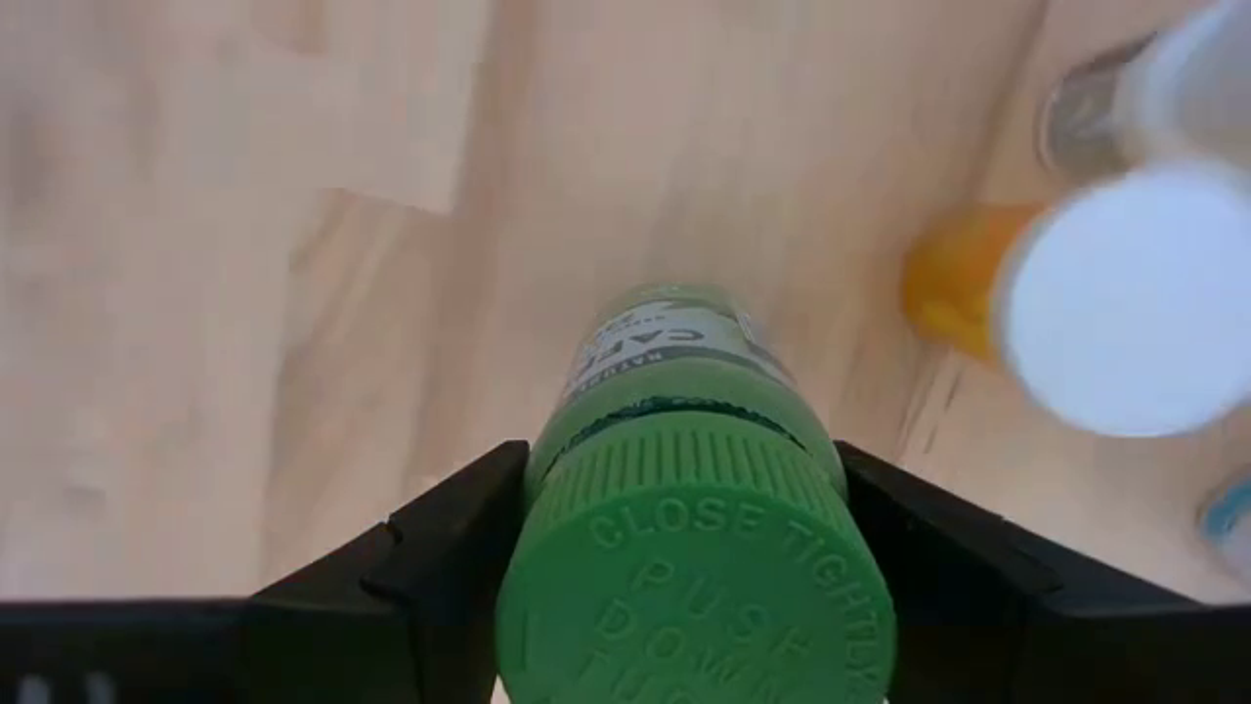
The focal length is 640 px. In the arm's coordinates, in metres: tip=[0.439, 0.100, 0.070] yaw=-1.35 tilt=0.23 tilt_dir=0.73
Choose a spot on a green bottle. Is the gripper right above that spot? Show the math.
Green bottle: at (692, 595)
Where the gripper would land: (682, 464)
Gap right in the picture ≈ 0.002 m
Gap up in the picture ≈ 0.001 m
Picture right, in the arm's axes = (cos(yaw), sin(yaw)) = (cos(-1.35), sin(-1.35)) = (0.219, -0.976)
Picture up, in the arm's axes = (-sin(yaw), cos(yaw)) = (0.976, 0.219)
Move = gap right * picture right + gap up * picture up = 0.002 * (0.219, -0.976) + 0.001 * (0.976, 0.219) = (0.001, -0.002) m
Target = tip + move = (0.439, 0.100) + (0.001, -0.002) = (0.440, 0.098) m
Length of the move = sqrt(0.001^2 + (-0.002)^2) = 0.002 m
Lined up (within 0.02 m)? 0.002 < 0.02, so yes
